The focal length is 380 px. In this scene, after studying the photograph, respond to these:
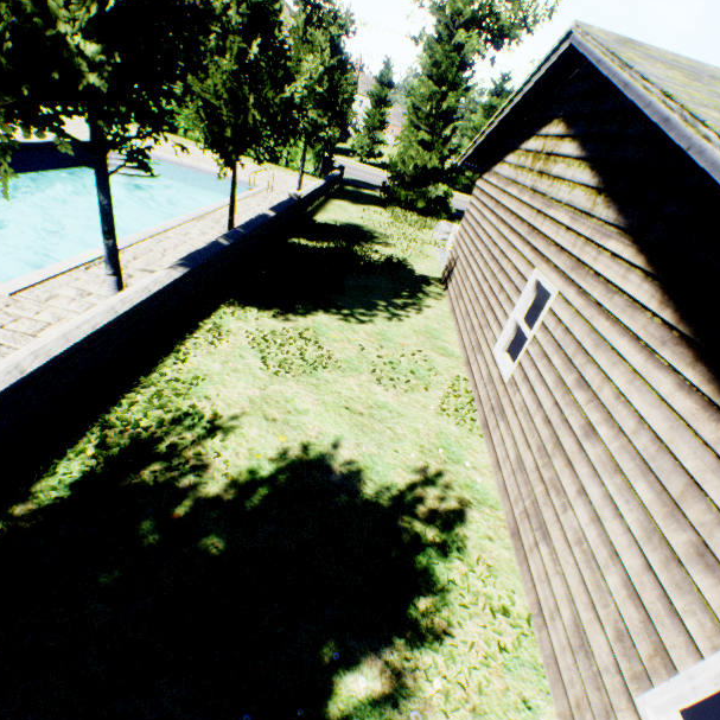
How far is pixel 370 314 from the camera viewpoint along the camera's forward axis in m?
9.26

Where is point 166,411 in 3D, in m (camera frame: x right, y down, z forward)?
(-2.54, 0.67, 5.00)

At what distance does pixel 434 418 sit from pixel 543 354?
208 centimetres

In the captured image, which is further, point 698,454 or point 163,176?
point 163,176

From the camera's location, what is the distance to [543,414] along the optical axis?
4707 millimetres

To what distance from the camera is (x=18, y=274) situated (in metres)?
11.0

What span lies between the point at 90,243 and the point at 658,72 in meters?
15.5

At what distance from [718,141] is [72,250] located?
1572 centimetres

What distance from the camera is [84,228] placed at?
1402cm

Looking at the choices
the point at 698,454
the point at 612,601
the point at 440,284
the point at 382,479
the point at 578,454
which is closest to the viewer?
the point at 698,454

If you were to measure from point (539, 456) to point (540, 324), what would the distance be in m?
1.93

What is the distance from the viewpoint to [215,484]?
170 inches

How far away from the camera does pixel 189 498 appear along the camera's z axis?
4.10 m

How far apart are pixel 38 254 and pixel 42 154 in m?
6.02

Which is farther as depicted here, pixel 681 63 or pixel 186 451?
pixel 681 63

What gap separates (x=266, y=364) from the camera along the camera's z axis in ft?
21.1

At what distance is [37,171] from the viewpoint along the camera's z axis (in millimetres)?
15011

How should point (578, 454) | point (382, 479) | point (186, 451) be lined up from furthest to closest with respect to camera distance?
1. point (382, 479)
2. point (186, 451)
3. point (578, 454)

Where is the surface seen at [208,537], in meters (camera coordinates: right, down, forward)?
(-1.52, 1.79, 3.80)

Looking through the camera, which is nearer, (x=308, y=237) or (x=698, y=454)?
(x=698, y=454)

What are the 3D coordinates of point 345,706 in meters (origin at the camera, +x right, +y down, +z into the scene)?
(-0.11, 2.74, 2.96)

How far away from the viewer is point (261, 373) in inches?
247

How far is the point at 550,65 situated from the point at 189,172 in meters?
17.6
